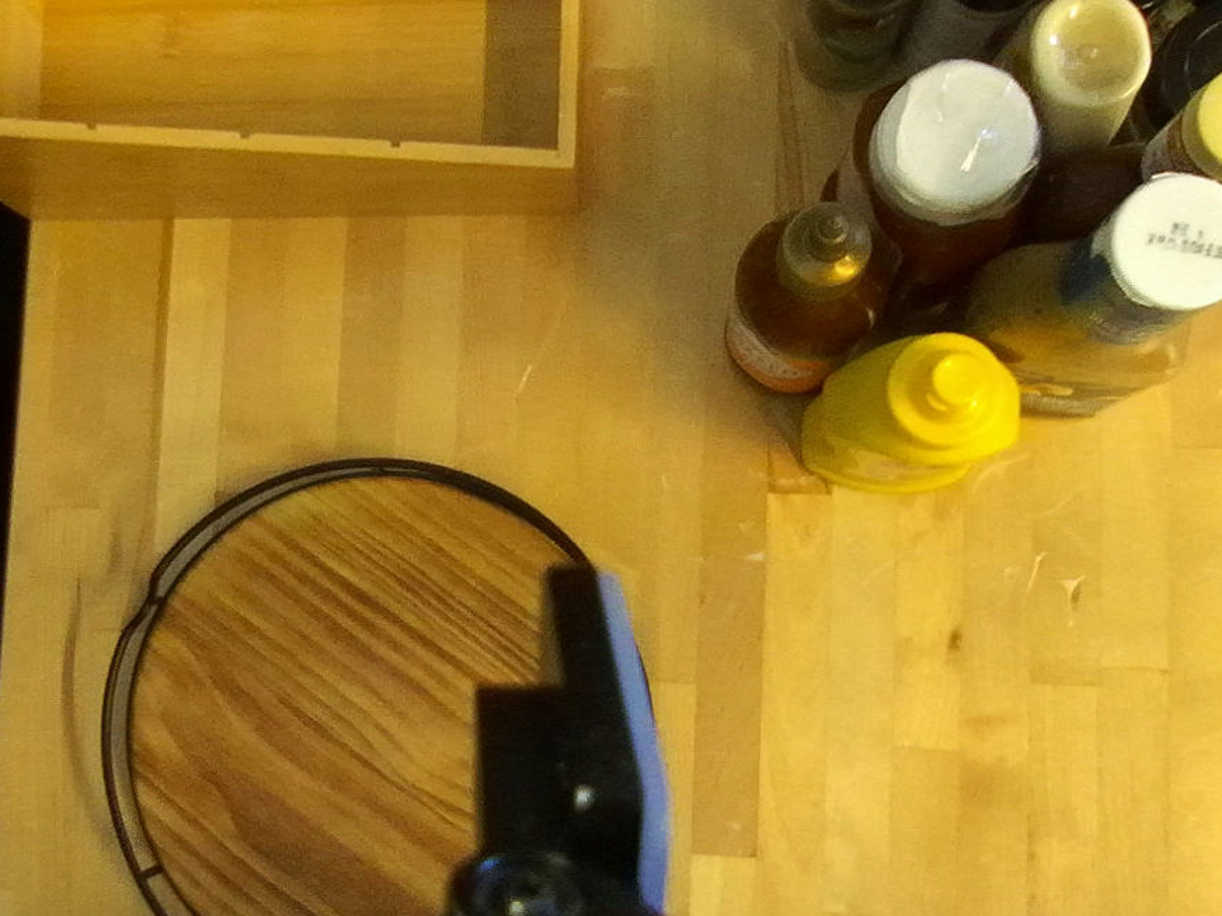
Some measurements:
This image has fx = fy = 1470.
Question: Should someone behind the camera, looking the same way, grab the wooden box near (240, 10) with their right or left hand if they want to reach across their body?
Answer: Right

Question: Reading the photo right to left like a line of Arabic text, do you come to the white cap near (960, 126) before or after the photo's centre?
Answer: Before

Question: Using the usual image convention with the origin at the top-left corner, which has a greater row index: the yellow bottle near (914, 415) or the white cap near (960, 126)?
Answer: The yellow bottle

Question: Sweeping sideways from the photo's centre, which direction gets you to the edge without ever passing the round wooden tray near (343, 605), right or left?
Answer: Right

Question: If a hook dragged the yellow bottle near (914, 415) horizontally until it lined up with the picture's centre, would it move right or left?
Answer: Left

